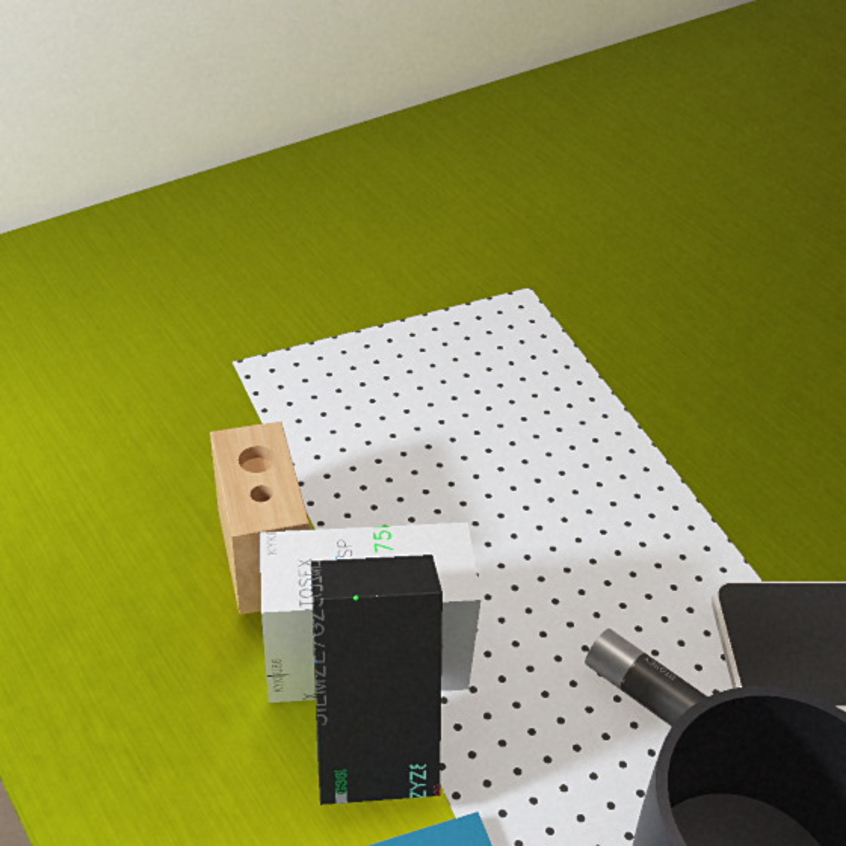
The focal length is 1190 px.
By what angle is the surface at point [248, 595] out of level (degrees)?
90
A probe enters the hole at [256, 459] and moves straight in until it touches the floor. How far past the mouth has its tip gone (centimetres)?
0.9
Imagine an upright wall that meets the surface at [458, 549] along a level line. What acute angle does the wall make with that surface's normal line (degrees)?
0
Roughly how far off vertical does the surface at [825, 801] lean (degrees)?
3
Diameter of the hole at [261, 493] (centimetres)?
1.1
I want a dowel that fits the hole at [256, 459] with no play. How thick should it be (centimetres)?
1.8
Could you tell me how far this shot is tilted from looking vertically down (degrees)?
45
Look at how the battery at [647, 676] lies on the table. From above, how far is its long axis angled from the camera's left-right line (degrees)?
41
